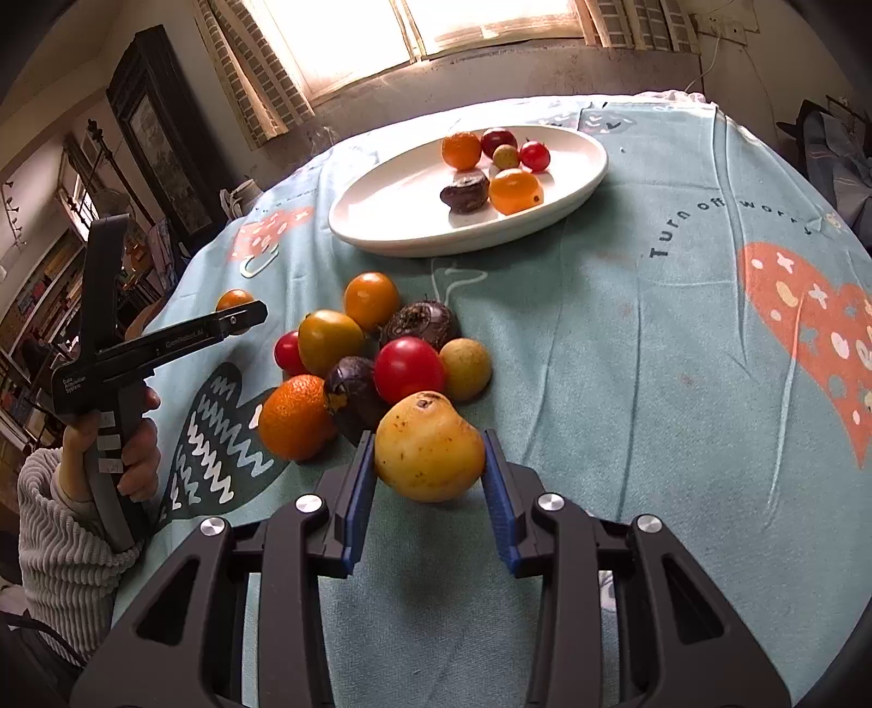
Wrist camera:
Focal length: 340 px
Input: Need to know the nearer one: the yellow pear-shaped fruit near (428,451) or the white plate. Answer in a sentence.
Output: Measured from the camera, the closer of the yellow pear-shaped fruit near (428,451) and the white plate is the yellow pear-shaped fruit.
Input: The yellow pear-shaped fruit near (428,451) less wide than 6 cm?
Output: Yes.
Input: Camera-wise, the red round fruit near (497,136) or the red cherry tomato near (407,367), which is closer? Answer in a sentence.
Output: Comparing the red round fruit near (497,136) and the red cherry tomato near (407,367), the smaller distance from the camera belongs to the red cherry tomato.
